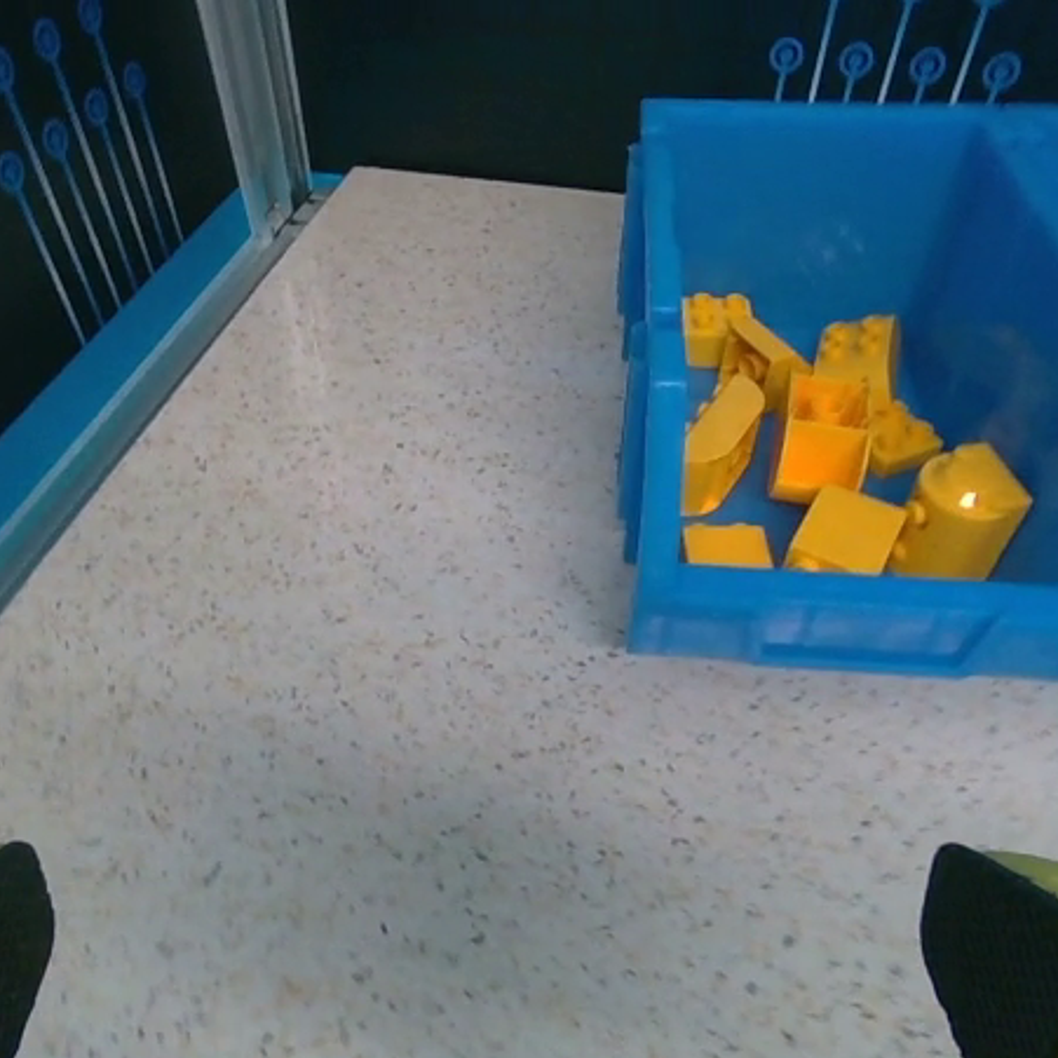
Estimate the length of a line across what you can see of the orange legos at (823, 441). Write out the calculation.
Physical size ≈ 3.5 cm
Edge pixels: (780, 433), (870, 451)
Size in the image = √((870 − 780)² + (451 − 433)²) = 92 px
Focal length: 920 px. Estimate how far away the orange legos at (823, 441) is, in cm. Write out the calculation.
Distance from the camera = focal length × physical size / size in the image = 920 × 3.5 / 92 = 35.0 cm
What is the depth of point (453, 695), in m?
0.330
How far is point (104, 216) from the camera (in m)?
0.499
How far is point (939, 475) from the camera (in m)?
0.327
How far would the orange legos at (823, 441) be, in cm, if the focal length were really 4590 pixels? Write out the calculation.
Distance from the camera = focal length × physical size / size in the image = 4590 × 3.5 / 92 = 174.6 cm
